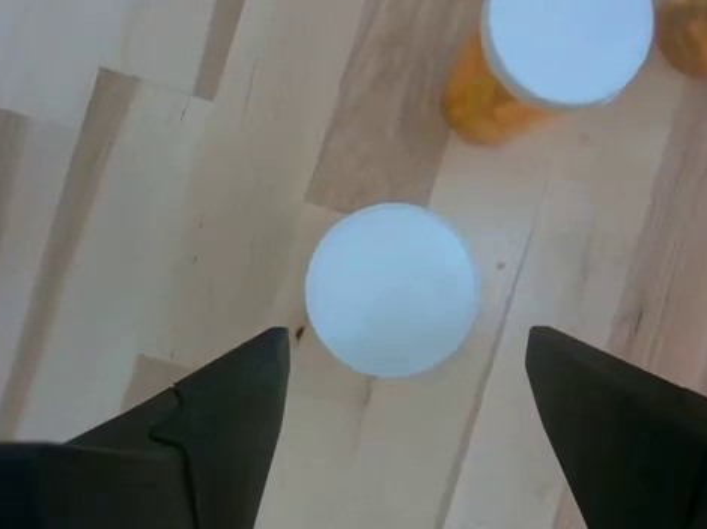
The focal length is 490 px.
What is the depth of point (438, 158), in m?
0.191
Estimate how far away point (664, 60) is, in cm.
19.7
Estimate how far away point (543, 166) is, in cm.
19.4
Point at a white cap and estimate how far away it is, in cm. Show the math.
Position in the image: (393, 280)
Endpoints: (365, 210), (416, 372)
Apparent size = √((416 − 365)² + (372 − 210)²) = 170 px
Real size ≈ 4.3 cm
Depth = focal length × real size ÷ apparent size = 490 × 4.3 ÷ 170 = 12.4 cm
